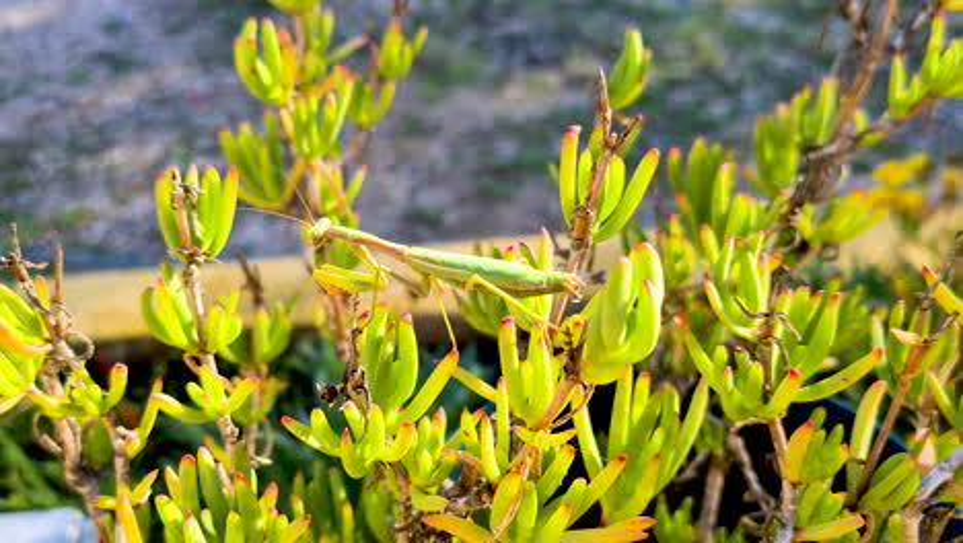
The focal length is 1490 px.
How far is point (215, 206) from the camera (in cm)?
40.6
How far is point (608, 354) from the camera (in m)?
0.332
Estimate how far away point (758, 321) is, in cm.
39.4
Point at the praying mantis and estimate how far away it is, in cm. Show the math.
Position in the image: (437, 266)
Edges: (311, 241), (583, 286)
Size in the image = sqrt((583 - 311)**2 + (286 - 241)**2) = 276 px
Physical size ~ 6.8 cm
Distance from the camera = focal length * physical size / size in the image = 1490 * 6.8 / 276 = 36.7 cm
